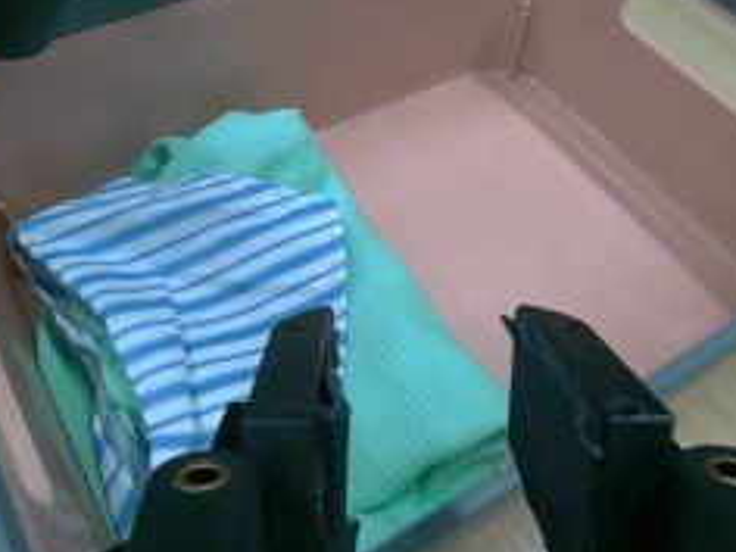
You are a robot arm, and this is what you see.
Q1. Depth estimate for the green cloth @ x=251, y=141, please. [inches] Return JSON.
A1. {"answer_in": 9.8}

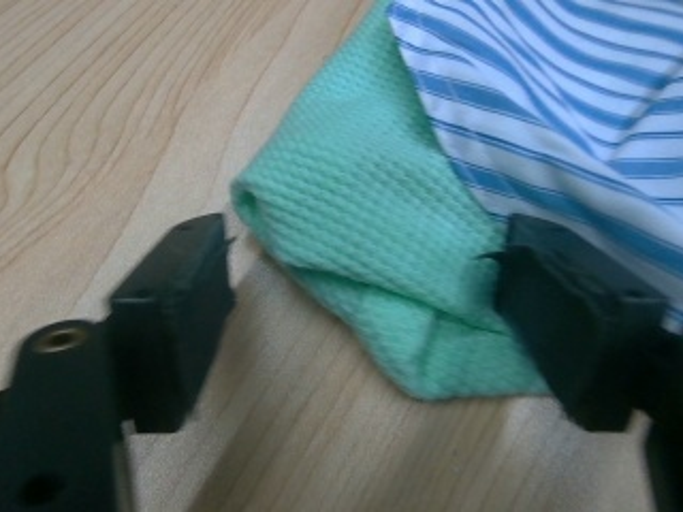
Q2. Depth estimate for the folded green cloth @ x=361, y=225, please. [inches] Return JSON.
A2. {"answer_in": 3.6}

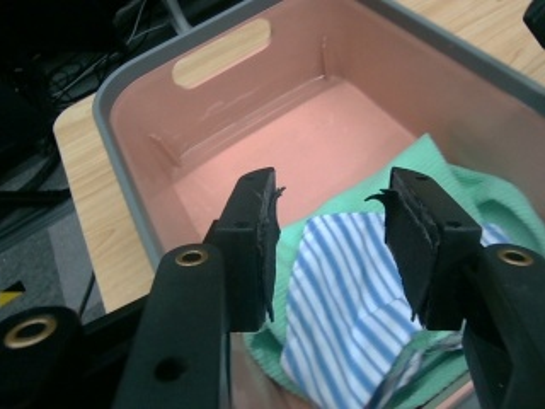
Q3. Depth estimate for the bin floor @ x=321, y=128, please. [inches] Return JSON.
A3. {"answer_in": 11.8}

